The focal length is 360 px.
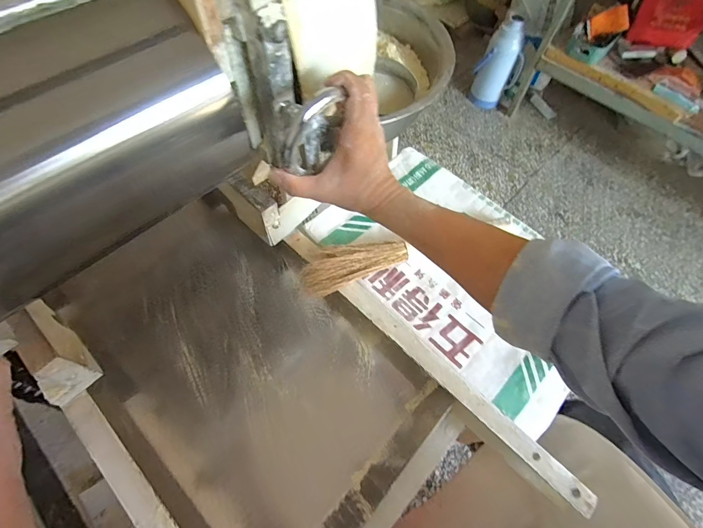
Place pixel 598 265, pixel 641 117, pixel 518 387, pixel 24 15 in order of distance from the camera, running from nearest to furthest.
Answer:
1. pixel 24 15
2. pixel 598 265
3. pixel 518 387
4. pixel 641 117

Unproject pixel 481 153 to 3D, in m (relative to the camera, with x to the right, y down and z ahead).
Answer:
(0.603, -0.513, 1.663)

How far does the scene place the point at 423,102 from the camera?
0.765 metres

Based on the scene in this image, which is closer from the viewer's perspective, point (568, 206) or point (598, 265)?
point (598, 265)

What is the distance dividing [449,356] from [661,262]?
141.1cm

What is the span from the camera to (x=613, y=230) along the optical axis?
1.500 metres

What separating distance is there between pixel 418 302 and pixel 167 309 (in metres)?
0.454

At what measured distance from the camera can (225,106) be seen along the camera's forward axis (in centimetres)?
30.8

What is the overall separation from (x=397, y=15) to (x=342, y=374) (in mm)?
966

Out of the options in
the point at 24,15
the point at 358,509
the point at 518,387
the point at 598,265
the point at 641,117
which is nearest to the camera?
the point at 24,15

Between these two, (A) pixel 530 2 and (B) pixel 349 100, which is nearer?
(B) pixel 349 100

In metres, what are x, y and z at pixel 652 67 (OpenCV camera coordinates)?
(1.236, -0.805, 1.464)

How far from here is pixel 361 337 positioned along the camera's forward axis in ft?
2.079

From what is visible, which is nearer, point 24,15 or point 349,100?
point 24,15

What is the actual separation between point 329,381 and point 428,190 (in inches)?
17.17

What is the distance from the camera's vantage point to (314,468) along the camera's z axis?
54.4cm

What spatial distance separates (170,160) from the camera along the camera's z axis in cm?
30.5

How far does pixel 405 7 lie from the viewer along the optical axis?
37.73 inches

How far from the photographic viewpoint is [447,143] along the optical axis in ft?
5.486

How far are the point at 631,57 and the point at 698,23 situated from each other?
21.1 cm

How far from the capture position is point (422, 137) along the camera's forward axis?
168.4 centimetres

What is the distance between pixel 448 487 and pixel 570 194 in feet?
4.499

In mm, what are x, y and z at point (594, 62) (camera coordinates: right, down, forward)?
(979, -812, 1438)
